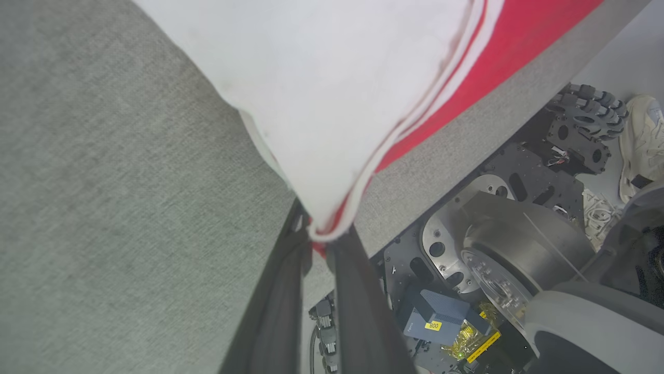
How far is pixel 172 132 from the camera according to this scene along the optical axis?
0.362ft

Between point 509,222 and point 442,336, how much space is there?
206 mm

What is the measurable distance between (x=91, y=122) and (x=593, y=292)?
0.32 metres

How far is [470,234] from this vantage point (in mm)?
356

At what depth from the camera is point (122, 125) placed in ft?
0.34

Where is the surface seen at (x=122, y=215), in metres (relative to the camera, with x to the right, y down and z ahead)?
(-0.096, 0.016, 0.113)

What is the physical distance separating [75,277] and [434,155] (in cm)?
19.8

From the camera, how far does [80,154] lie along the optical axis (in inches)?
4.08

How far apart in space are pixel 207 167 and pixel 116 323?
0.10m

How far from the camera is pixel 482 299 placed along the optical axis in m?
0.40

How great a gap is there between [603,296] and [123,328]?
1.008 ft

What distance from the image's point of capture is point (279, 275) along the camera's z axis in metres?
0.07

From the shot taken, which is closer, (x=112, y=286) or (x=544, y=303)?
(x=112, y=286)

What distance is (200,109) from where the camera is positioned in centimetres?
11.1

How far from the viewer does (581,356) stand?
0.17 meters

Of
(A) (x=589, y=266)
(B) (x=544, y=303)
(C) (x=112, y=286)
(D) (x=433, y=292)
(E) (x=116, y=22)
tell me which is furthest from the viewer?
(D) (x=433, y=292)

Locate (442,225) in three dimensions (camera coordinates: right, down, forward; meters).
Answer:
(0.172, 0.071, 0.391)

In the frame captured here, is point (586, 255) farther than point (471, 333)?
No

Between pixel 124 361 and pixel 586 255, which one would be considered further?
pixel 586 255

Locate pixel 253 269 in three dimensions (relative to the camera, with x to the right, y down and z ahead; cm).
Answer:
(-4.3, 4.9, 13.9)

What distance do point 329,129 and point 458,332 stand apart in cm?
42.9

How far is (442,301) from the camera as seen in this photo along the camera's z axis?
0.38 meters

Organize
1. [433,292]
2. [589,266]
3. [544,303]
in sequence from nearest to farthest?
[544,303] → [589,266] → [433,292]
